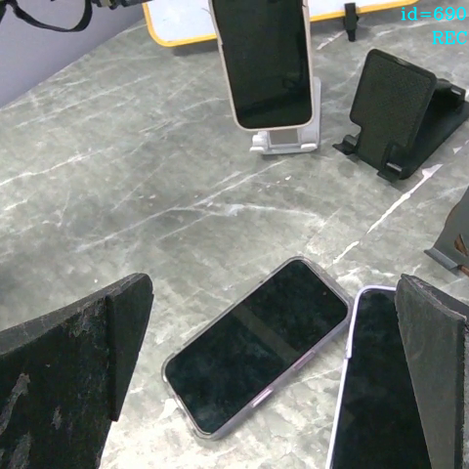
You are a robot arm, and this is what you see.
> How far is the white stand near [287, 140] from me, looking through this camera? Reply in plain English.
Around 42.5 cm.
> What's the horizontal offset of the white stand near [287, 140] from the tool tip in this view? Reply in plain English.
Probably 0.3 cm right.
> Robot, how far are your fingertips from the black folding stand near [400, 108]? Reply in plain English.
approx 26.2 cm
